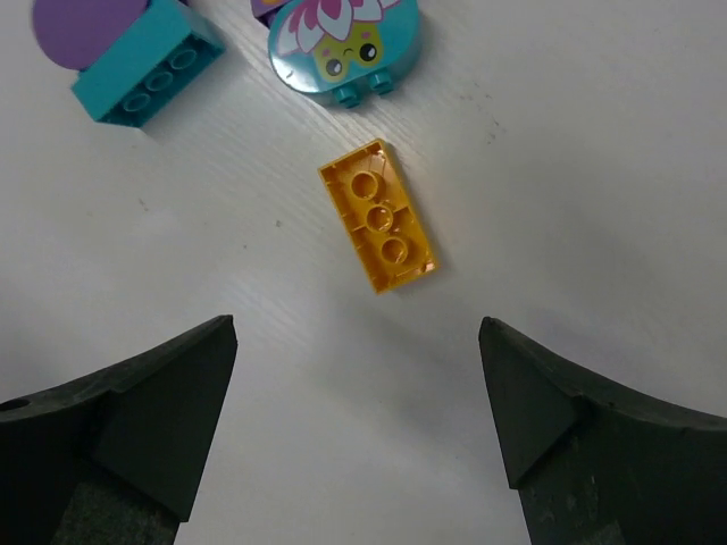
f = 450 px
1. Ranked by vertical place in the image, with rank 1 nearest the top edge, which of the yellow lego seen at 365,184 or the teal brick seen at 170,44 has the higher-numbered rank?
the yellow lego
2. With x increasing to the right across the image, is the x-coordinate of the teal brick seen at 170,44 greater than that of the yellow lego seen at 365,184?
no
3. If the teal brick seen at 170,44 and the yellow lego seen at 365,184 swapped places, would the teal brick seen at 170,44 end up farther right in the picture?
yes
